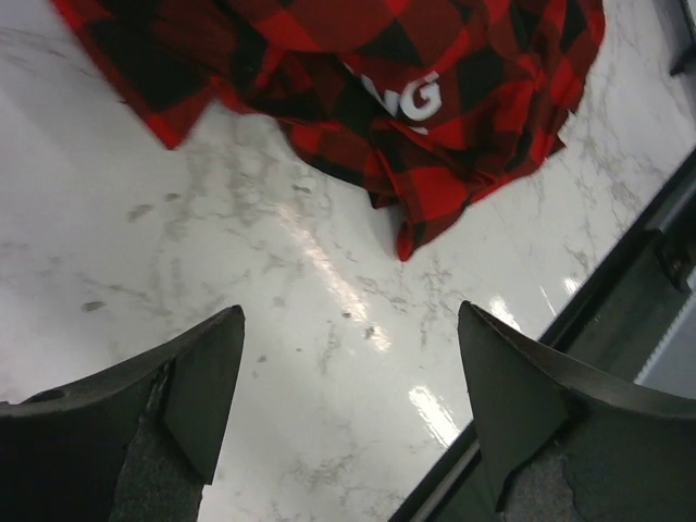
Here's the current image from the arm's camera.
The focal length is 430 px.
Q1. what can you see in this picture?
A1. checked cloth, marbled surface, two dark gripper fingers, dark bar on the right

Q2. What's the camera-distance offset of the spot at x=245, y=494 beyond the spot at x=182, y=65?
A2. 10.0 cm

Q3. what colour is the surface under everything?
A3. it's white with grey marbled veins.

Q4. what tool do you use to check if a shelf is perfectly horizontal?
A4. a spirit level

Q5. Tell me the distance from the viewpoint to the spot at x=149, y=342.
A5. 26.4 cm

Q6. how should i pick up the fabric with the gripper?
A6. pinch a raised fold or a loose corner and lift slowly so the rest can hang free.

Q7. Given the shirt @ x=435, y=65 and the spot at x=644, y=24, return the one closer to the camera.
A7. The shirt @ x=435, y=65

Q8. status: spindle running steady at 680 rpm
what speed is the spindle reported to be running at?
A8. the spindle is reported at 680 rpm.

